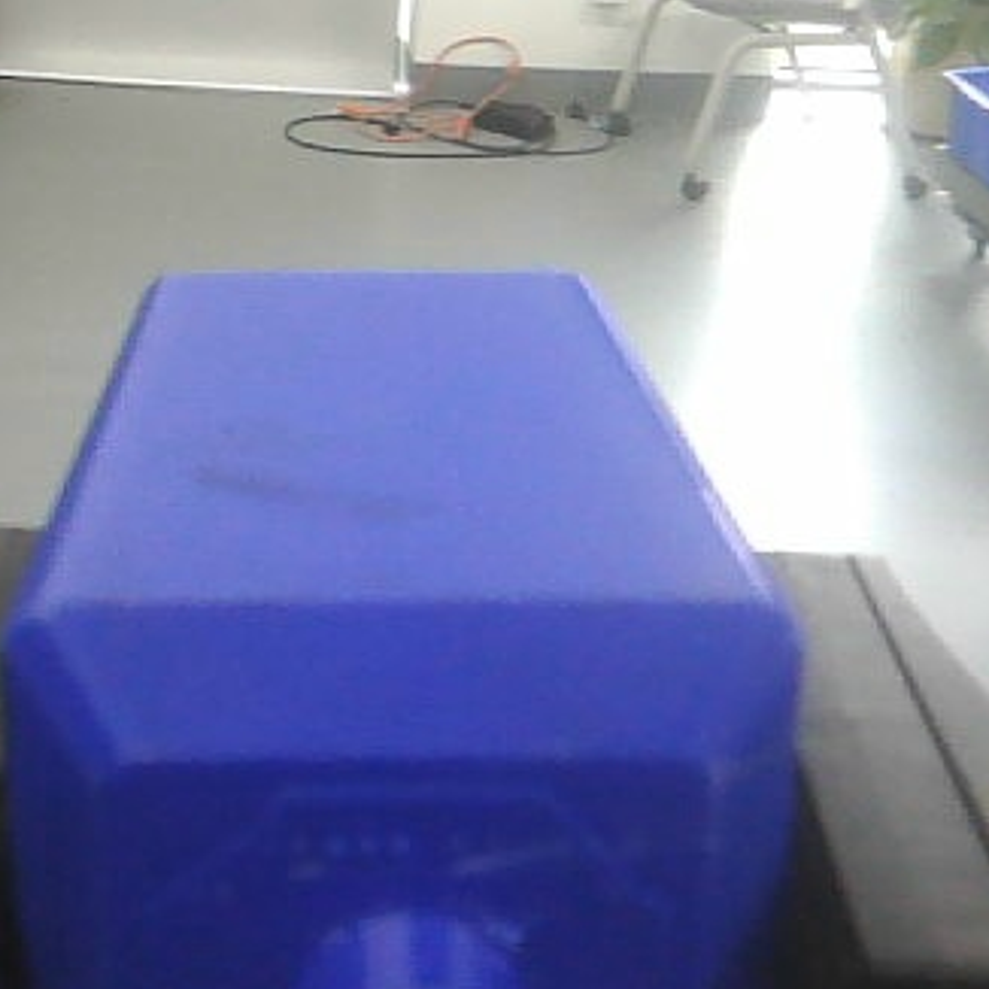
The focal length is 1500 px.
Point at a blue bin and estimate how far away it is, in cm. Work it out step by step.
Location: (401, 656)
Edges: (7, 693), (793, 693)
Size in the image = 793 - 7 = 786 px
Actual size: about 4.1 cm
Distance from the camera = focal length * actual size / size in the image = 1500 * 4.1 / 786 = 7.8 cm
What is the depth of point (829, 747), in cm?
8.7
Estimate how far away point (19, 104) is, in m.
3.267
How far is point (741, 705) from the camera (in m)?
0.078
